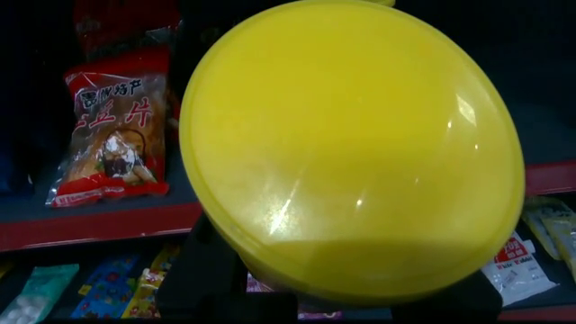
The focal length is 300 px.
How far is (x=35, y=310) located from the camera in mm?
757

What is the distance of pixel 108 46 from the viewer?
0.539 meters

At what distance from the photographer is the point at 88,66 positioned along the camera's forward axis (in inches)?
19.38

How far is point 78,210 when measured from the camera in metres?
0.413

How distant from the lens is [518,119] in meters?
0.450

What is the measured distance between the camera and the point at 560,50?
0.570 metres

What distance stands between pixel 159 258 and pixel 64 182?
0.460 meters

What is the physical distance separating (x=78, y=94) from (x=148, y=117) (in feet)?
0.488

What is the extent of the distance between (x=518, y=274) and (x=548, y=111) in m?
0.394

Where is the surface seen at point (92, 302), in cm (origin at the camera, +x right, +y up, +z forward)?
(-52.6, -35.9, 76.8)

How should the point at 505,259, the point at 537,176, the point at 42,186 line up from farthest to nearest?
the point at 505,259 → the point at 42,186 → the point at 537,176

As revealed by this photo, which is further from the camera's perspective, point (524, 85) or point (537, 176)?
point (524, 85)

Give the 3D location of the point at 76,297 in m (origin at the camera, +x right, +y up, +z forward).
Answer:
(-0.582, -0.354, 0.789)

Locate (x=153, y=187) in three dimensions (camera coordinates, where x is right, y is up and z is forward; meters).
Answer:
(-0.192, -0.028, 0.410)

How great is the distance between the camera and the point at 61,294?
799mm

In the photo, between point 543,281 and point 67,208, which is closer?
point 67,208

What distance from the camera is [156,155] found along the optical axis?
439 millimetres

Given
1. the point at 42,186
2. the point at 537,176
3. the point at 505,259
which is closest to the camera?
the point at 537,176

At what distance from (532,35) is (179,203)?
0.719 metres

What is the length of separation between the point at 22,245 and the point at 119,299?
1.433ft

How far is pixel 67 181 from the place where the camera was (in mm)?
428

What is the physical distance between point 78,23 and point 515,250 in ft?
3.429

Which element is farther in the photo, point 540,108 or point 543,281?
point 543,281
